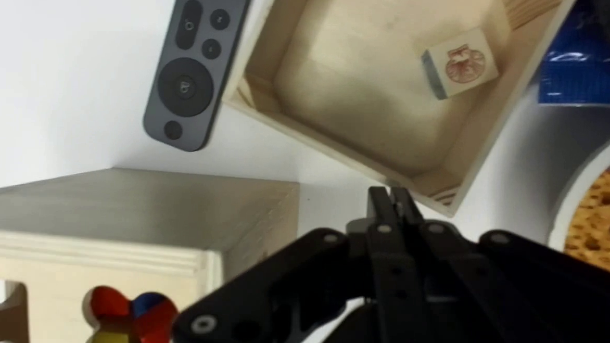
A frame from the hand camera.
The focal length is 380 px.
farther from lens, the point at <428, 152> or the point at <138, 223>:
point at <428, 152>
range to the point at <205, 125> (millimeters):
259
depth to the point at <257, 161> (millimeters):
263
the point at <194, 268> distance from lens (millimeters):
125
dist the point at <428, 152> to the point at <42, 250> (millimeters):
206
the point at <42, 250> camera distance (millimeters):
133
